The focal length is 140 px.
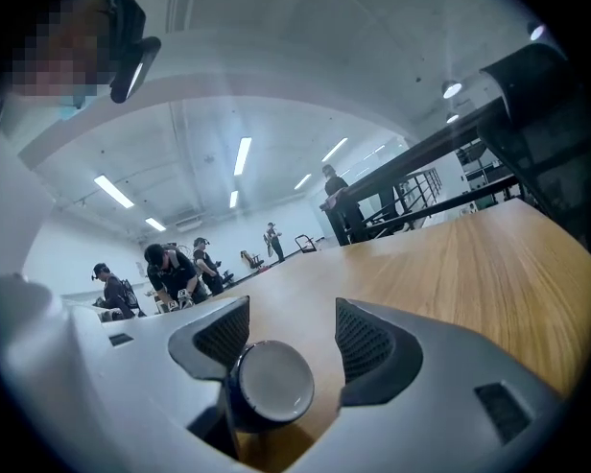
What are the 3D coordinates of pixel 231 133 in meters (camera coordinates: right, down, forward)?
(-1.428, -2.297, 2.653)

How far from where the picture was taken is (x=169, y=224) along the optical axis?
4.373 metres

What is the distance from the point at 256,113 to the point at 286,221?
4135 millimetres

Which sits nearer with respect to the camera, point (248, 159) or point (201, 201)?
point (248, 159)

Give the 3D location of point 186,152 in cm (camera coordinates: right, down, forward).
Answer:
(-241.1, -185.4, 244.6)

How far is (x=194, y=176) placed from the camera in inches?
128.22

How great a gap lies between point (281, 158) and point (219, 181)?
2132 mm

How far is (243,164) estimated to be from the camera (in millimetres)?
2981

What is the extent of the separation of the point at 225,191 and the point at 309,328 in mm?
5336

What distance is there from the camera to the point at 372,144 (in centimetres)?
397.4

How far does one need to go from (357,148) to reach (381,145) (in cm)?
95.8

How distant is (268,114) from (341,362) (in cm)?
380.5

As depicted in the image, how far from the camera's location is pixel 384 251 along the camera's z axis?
39.7 centimetres

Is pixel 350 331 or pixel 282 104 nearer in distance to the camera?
pixel 350 331

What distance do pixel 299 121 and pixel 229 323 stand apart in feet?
14.066

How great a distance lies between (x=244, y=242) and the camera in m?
5.533

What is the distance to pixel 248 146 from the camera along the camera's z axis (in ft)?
8.077

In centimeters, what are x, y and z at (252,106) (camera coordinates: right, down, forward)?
(-85.0, -261.4, 221.7)

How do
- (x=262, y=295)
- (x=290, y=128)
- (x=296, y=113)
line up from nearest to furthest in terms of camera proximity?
(x=262, y=295), (x=296, y=113), (x=290, y=128)

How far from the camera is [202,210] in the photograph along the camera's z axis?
5003 millimetres

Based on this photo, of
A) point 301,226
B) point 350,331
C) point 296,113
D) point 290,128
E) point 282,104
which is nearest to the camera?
point 350,331

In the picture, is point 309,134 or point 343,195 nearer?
point 343,195

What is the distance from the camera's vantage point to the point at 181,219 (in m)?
4.584
